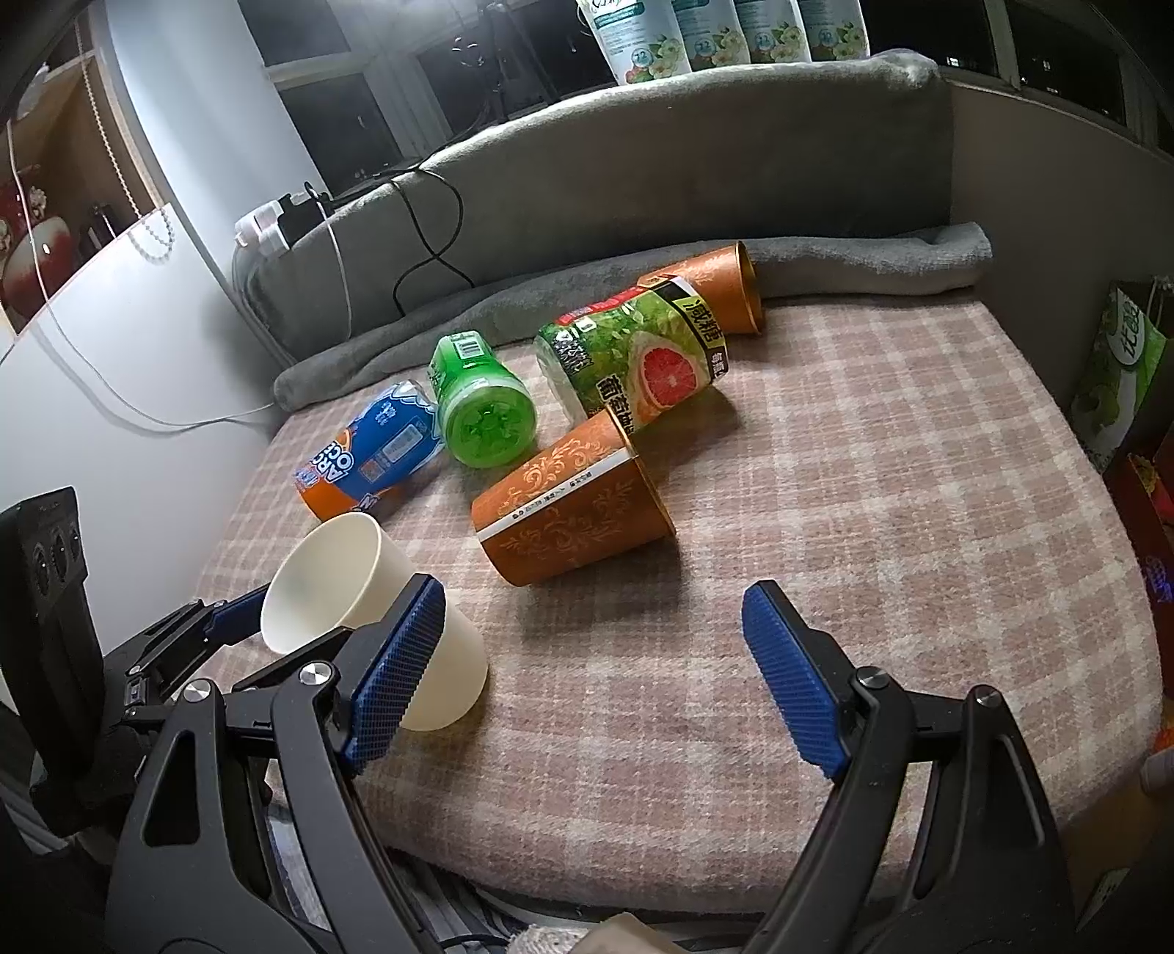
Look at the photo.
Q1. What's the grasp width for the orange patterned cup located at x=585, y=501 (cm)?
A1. Around 5.6 centimeters across.

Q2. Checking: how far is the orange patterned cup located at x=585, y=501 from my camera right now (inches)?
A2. I'd say 7.6 inches.

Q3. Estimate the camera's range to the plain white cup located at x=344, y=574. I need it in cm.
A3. Somewhere near 18.7 centimeters.

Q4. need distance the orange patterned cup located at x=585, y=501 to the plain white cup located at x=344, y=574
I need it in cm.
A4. ~12.0 centimeters

